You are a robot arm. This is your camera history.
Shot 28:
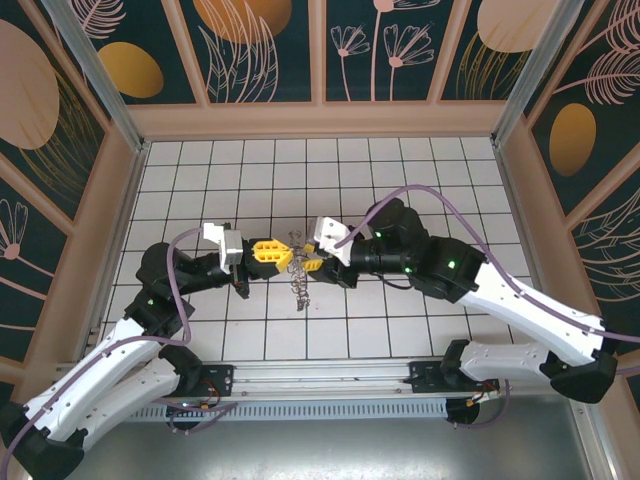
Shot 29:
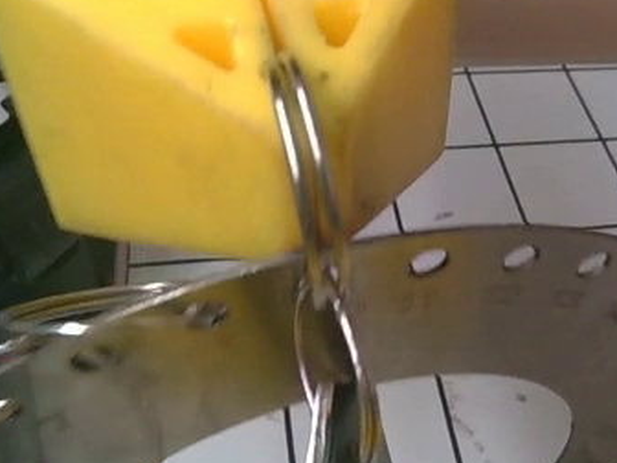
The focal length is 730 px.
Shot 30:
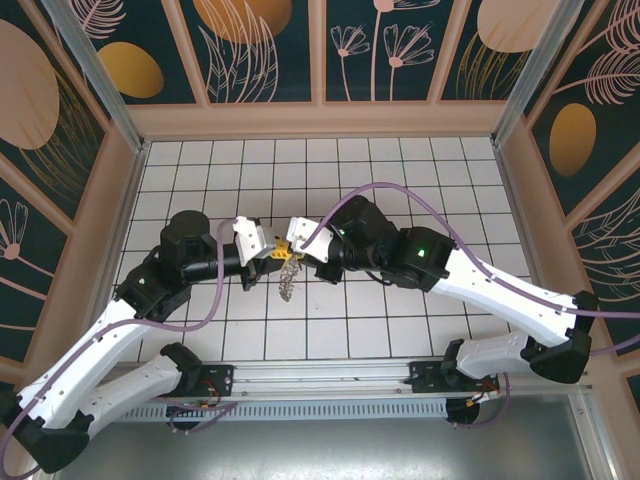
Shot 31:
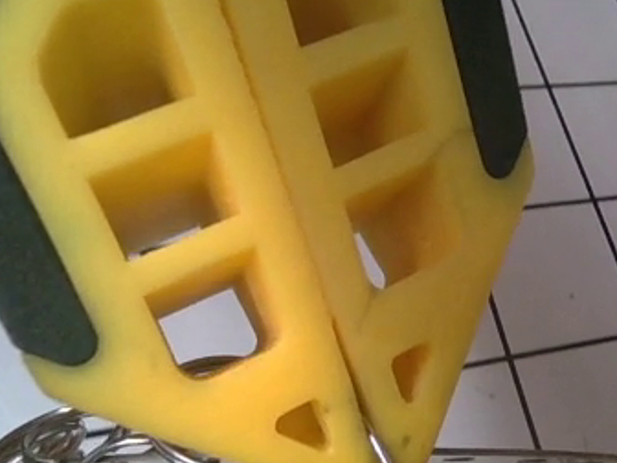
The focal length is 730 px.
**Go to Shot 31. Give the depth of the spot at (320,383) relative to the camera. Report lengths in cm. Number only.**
7.1

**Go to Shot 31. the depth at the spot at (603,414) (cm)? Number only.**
41.5

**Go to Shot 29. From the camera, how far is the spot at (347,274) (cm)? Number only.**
7.1

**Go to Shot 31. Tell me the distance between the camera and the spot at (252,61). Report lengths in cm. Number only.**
6.5

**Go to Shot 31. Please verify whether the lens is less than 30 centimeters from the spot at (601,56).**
no

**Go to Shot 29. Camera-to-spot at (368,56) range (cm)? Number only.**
6.6

